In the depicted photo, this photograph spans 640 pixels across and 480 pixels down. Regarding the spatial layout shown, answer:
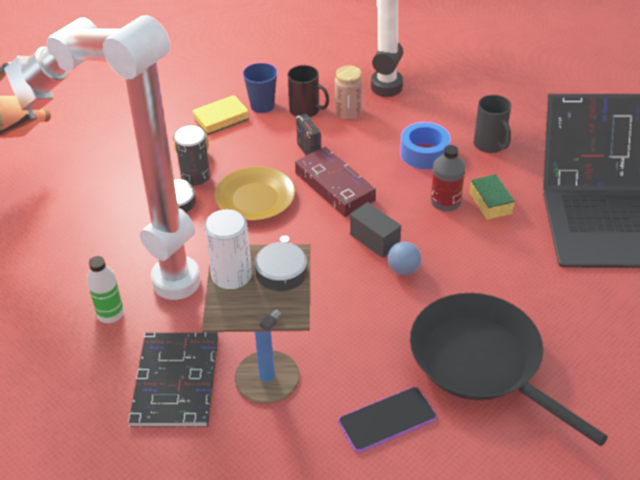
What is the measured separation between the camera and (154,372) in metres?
1.69

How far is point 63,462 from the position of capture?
1573 millimetres

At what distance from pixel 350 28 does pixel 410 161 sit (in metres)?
0.58

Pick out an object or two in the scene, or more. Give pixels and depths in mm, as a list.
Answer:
- pan (485, 352): 1718 mm
- sponge (491, 196): 1966 mm

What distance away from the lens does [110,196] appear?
2046mm

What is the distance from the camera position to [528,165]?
2095mm

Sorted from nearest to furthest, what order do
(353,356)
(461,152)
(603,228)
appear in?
(353,356), (603,228), (461,152)

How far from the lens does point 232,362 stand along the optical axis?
1.72 m

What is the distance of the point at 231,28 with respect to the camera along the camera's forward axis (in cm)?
251.8

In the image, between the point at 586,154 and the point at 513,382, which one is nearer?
the point at 513,382

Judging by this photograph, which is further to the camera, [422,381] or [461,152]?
[461,152]

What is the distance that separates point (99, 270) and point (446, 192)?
0.73 metres

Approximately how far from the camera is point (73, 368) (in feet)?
5.62

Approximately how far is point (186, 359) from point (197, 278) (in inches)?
7.49

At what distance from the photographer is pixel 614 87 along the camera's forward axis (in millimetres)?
2298

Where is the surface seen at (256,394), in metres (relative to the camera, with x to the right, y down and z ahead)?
(-0.113, 0.274, 1.656)

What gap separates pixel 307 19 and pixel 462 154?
684 millimetres

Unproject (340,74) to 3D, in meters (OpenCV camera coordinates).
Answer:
(0.047, -0.383, 2.155)
